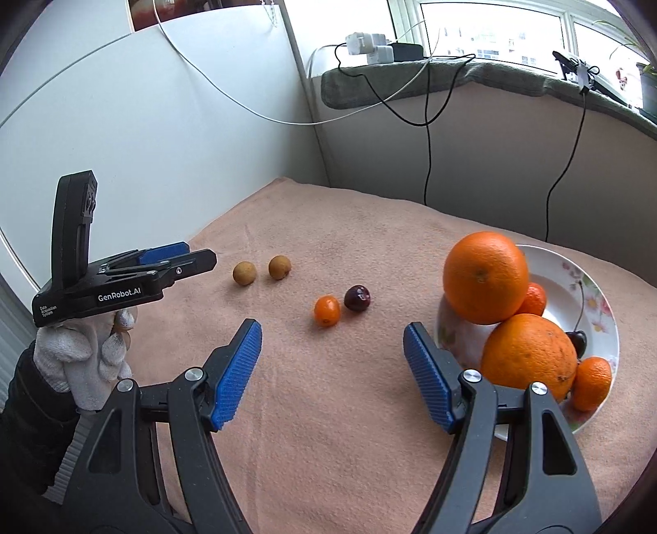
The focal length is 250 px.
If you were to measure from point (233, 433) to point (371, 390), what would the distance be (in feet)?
0.388

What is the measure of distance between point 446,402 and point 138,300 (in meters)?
0.185

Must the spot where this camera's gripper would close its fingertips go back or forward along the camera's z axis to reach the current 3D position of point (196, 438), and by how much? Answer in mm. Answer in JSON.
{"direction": "back", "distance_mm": 83}

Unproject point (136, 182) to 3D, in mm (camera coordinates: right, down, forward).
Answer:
(-287, -114, 281)

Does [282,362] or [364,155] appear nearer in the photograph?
[282,362]

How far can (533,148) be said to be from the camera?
0.262 metres

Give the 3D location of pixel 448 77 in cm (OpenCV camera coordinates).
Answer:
(18.0, -27.9, 28.2)

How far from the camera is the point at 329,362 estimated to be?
0.199m

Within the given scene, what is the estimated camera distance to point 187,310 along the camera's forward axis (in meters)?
0.277

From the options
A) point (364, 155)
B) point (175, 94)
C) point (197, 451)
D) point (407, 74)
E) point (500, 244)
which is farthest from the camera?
point (364, 155)

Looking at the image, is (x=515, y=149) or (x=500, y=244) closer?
(x=500, y=244)

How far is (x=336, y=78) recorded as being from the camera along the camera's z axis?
1.317 feet

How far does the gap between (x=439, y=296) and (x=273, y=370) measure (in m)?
0.163

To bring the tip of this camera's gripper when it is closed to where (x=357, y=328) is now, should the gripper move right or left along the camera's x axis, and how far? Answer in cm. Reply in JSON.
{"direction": "right", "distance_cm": 2.3}

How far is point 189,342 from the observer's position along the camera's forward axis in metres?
0.239

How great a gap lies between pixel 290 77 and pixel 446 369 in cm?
56.4

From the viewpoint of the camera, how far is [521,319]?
0.124 metres

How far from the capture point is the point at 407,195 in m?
0.484

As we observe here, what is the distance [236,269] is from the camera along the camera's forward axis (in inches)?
10.95

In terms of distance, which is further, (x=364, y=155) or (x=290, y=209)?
(x=364, y=155)

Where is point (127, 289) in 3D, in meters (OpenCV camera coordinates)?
(-0.137, 0.020, 0.129)

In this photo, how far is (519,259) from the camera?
123mm

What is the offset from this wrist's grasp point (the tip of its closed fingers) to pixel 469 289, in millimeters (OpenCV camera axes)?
(81, -19, 4)

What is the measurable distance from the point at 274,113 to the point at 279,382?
18.41 inches

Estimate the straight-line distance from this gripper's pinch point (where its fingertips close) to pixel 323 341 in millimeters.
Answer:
94

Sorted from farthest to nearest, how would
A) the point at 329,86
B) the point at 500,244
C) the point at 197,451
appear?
the point at 329,86 > the point at 500,244 > the point at 197,451

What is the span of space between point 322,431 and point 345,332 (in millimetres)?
90
